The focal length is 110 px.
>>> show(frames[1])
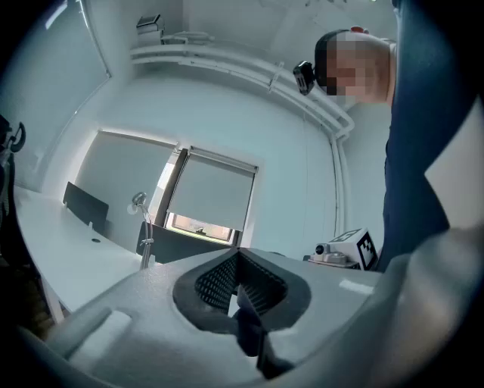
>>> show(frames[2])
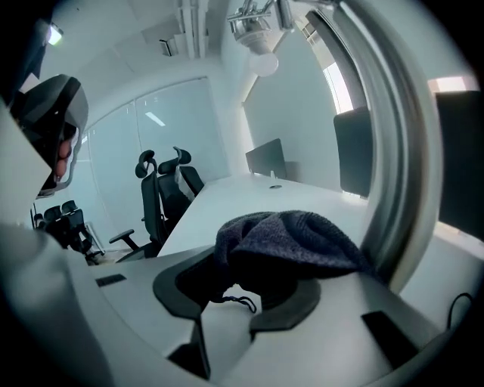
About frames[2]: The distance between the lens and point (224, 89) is 54.4 in.
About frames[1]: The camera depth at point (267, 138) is 43.7 in.
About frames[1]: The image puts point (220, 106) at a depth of 42.5 in.
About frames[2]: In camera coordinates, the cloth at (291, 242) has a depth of 2.6 in.
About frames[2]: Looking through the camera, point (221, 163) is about 64.2 in away.
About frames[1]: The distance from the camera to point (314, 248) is 38.0 in.
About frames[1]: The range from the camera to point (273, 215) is 36.3 in.
